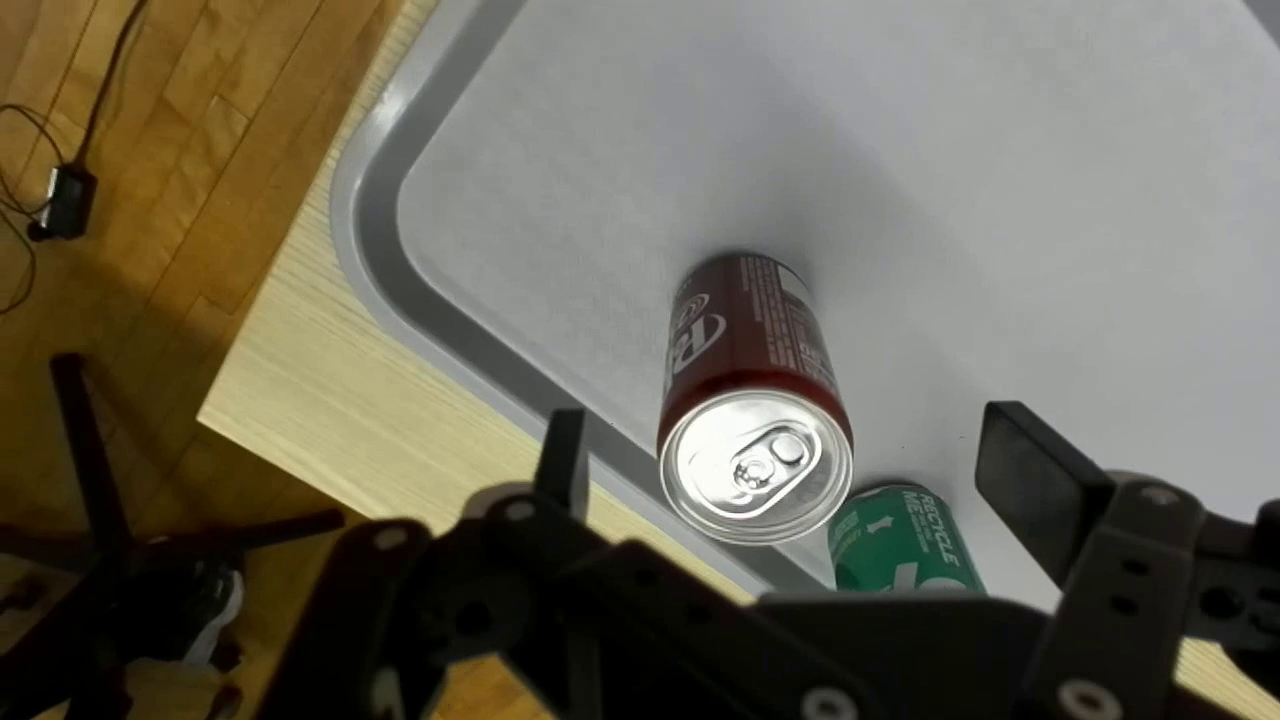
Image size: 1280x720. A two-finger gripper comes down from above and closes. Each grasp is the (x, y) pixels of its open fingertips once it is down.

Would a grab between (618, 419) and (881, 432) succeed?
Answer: Yes

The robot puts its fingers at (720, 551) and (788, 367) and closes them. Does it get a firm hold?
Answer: No

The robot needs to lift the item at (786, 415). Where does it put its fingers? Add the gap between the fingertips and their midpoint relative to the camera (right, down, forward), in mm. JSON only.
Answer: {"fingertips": [[630, 418], [875, 408]], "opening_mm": 77, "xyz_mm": [33, 20, 232]}

